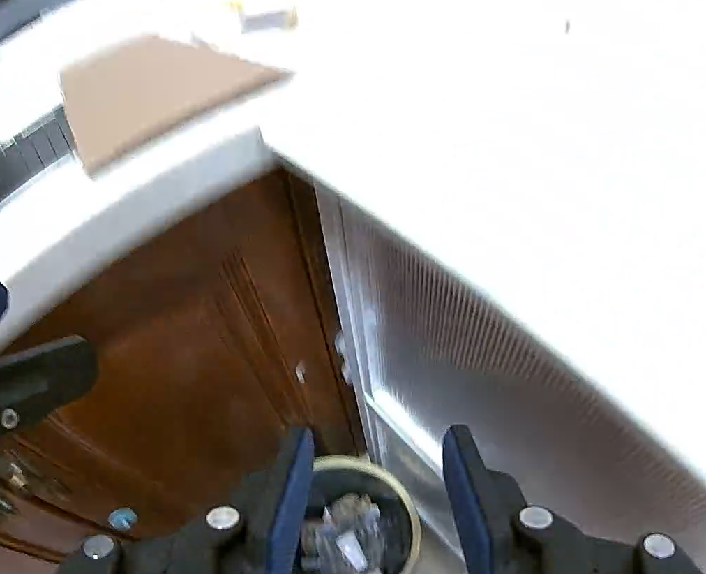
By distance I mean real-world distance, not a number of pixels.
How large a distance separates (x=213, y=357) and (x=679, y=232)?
0.363 metres

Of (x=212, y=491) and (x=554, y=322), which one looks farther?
(x=212, y=491)

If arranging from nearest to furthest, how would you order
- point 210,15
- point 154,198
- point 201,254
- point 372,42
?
point 154,198 < point 201,254 < point 372,42 < point 210,15

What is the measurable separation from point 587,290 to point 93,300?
28.1 centimetres

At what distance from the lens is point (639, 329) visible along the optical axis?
12.6 centimetres

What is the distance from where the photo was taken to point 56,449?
0.927 feet

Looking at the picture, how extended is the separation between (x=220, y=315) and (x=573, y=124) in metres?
0.301

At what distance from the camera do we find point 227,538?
69 millimetres

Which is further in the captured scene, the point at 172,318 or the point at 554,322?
the point at 172,318

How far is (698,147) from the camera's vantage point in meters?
0.207

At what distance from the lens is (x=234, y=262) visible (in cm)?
32.1

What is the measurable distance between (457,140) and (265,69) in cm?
17.0

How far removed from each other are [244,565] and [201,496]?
0.512 m

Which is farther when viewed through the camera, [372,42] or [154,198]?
[372,42]

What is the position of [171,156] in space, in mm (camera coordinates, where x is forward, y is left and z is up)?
(228, 108, 79)

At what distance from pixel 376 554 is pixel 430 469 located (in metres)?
0.247

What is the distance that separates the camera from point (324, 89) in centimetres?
26.6

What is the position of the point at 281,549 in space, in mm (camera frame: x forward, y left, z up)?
(75, 16, -54)

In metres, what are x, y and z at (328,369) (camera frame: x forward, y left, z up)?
(0.504, 0.030, -0.099)

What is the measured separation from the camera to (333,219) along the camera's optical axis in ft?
0.916

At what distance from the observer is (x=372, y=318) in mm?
343

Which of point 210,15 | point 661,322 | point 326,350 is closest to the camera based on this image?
point 661,322

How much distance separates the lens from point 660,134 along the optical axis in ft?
0.710
